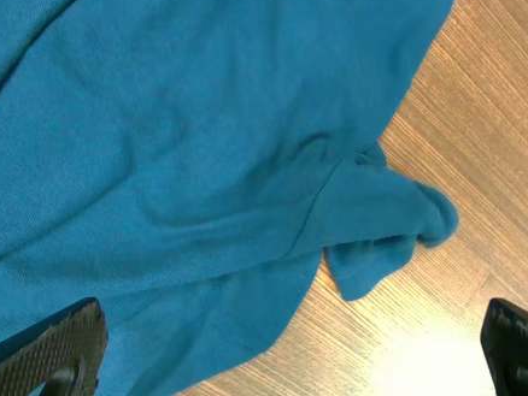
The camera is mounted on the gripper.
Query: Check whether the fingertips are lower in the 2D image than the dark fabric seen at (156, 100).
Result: yes
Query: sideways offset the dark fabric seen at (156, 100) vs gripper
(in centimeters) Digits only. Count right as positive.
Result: -7.6
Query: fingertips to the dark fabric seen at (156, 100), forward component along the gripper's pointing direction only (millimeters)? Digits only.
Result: 138
